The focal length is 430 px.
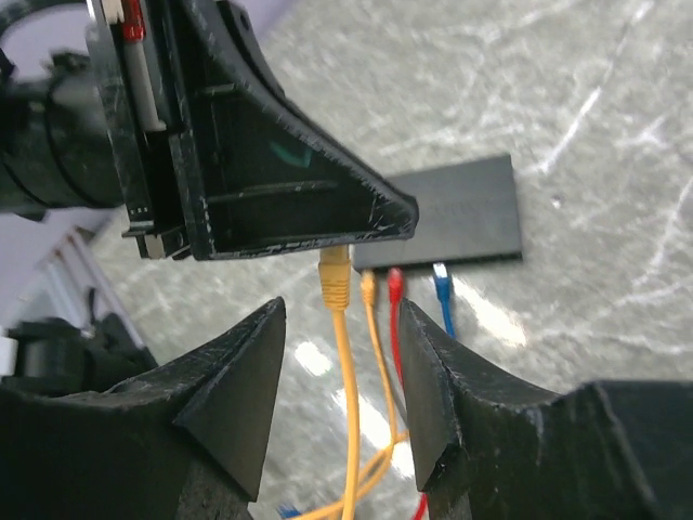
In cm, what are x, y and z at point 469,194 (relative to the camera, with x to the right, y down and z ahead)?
(11.1, -6.1, 41.1)

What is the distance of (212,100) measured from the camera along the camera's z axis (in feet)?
0.520

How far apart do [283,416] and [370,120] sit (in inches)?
13.70

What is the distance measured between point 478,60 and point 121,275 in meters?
0.543

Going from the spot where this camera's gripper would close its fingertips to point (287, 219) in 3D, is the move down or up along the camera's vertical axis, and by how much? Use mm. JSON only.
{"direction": "up", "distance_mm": 34}

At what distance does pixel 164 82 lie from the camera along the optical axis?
0.144 metres

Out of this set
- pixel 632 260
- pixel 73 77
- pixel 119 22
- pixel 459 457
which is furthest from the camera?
pixel 632 260

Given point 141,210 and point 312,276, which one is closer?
point 141,210

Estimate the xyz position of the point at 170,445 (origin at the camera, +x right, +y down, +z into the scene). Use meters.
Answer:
(-0.026, 0.027, 0.060)

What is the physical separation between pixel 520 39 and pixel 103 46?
45.9cm

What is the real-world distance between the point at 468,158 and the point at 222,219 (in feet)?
1.104

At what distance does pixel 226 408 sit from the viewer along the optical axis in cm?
8.6

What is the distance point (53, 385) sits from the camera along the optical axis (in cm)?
39.7

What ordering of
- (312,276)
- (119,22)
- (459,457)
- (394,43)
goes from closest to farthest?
1. (459,457)
2. (119,22)
3. (312,276)
4. (394,43)

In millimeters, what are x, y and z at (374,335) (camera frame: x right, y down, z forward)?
(19, 75, 413)

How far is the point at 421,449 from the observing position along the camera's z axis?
9.7cm

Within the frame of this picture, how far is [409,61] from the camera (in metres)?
0.522

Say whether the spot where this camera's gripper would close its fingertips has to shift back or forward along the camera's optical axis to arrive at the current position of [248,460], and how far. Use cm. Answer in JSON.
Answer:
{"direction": "back", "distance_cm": 4.8}

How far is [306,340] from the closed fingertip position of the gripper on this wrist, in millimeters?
308

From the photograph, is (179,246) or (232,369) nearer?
(232,369)

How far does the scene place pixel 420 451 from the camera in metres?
0.099

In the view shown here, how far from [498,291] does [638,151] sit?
0.178m

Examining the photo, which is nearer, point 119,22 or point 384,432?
point 119,22

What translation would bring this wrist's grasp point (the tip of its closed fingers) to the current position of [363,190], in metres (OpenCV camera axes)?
(0.009, -0.045, 0.019)

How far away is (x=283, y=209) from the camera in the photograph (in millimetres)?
173

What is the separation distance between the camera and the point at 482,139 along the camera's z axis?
0.446 meters

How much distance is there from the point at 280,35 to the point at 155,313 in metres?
0.443
